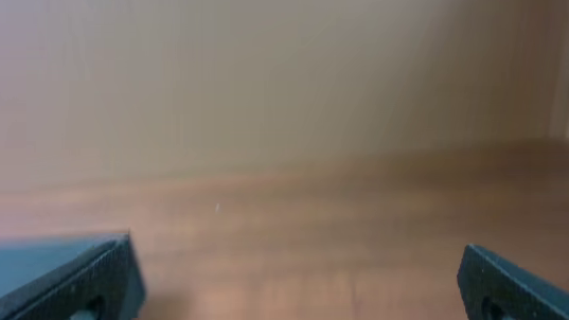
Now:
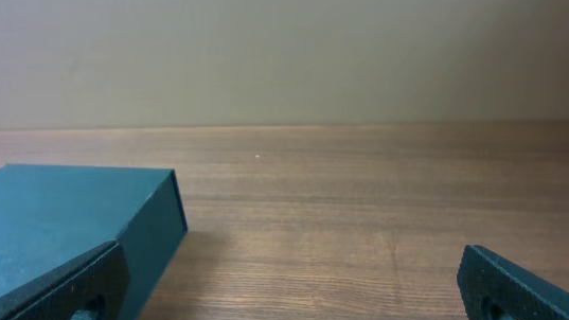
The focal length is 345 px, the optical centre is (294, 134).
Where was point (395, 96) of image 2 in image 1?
[347, 136]
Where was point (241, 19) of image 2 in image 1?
[193, 73]
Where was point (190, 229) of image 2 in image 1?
[151, 292]
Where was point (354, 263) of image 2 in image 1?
[317, 307]
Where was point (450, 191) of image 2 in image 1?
[403, 224]
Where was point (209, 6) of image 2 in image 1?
[161, 62]
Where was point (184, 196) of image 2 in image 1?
[144, 257]
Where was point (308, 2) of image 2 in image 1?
[258, 54]
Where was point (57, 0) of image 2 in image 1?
[1, 62]
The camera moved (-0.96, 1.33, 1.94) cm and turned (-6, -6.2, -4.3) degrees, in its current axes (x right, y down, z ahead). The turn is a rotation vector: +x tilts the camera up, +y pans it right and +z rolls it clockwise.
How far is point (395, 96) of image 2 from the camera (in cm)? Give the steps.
Match in image 1: (347, 136)
Lens distortion: small
Without the rotation = (347, 136) rotated by (6, 6.2, 4.3) degrees = (387, 105)
Shift in y = 105 - 96 = 9 px, too small to triangulate
Depth by eye ≈ 60.8 cm
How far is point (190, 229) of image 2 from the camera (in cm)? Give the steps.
Match in image 1: (151, 292)
Lens distortion: small
Without the rotation = (151, 292) rotated by (6, 6.2, 4.3) degrees = (188, 236)
Shift in y = 236 - 229 = 7 px, too small to triangulate
Depth by eye ≈ 39.1 cm
